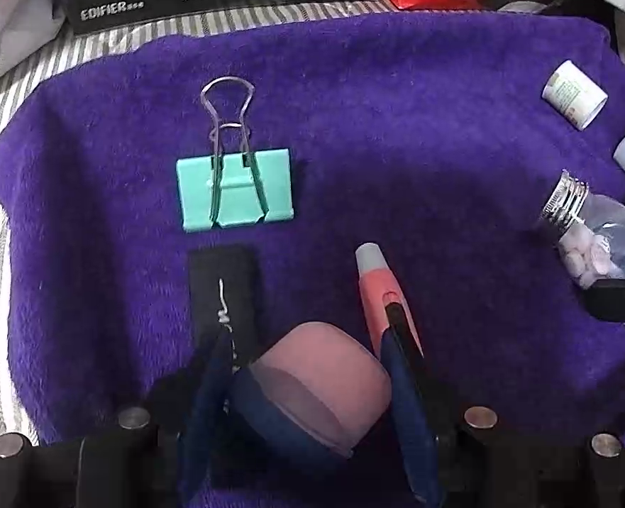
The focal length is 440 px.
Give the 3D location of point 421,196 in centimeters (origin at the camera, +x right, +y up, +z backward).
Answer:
(4.6, 2.4, -17.8)

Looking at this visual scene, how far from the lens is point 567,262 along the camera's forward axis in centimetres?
15.9

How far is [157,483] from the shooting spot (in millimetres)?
67

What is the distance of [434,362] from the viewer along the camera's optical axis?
5.70 inches

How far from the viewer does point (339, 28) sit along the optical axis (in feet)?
0.600

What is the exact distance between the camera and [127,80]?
16.0cm

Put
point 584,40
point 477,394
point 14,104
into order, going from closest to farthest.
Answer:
point 477,394 < point 14,104 < point 584,40

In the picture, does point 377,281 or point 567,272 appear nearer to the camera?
point 377,281

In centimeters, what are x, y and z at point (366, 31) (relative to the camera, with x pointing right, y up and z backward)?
(2.6, 10.6, -18.8)

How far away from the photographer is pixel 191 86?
6.79 inches

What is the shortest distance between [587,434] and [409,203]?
0.120 meters

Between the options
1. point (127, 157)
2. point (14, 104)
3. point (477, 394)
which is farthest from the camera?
point (14, 104)

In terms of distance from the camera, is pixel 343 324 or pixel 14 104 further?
pixel 14 104

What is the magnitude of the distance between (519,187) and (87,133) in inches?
7.60

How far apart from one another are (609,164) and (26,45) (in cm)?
34.7

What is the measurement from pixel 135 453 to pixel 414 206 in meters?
0.141

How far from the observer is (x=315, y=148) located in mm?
184

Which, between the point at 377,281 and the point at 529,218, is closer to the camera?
the point at 377,281

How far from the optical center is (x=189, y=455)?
0.076 meters

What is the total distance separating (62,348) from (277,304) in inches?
2.87

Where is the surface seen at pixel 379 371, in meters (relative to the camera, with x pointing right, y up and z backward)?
(0.017, -0.031, -0.110)

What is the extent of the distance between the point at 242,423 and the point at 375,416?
34 mm

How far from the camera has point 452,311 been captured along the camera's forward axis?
0.155 metres
